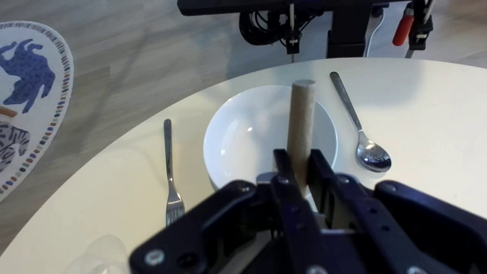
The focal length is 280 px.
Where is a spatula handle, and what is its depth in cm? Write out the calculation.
Pixel: (301, 118)
Edges: (287, 136), (312, 138)
Size in the image = √((312 − 287)² + (138 − 136)²) = 25 px
Actual size ≈ 1.4 cm
Depth = focal length × actual size ÷ size in the image = 280 × 1.4 ÷ 25 = 15.7 cm
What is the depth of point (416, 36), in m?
0.45
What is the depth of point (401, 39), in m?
0.56
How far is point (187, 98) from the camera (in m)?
0.49
